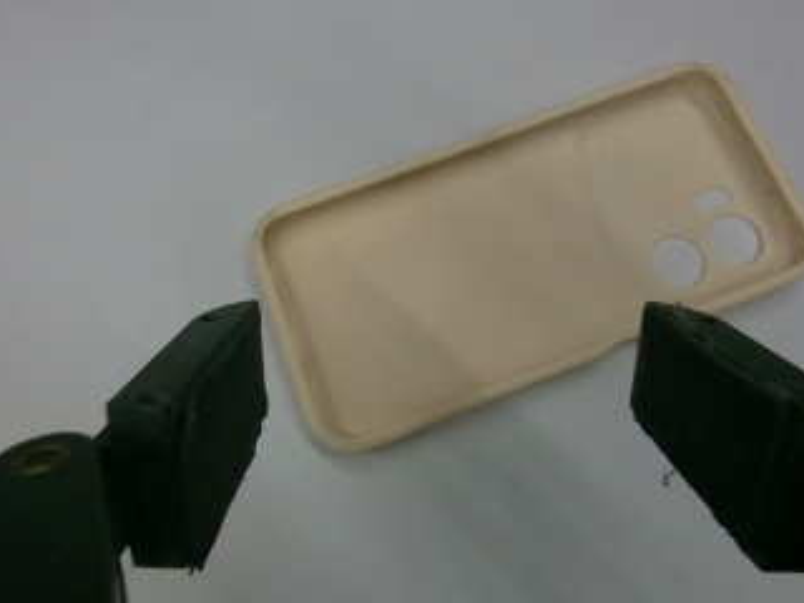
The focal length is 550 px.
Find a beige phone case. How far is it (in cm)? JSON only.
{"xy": [523, 275], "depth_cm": 17.7}
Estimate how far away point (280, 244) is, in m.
0.180
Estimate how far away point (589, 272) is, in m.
0.177
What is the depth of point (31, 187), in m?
0.187
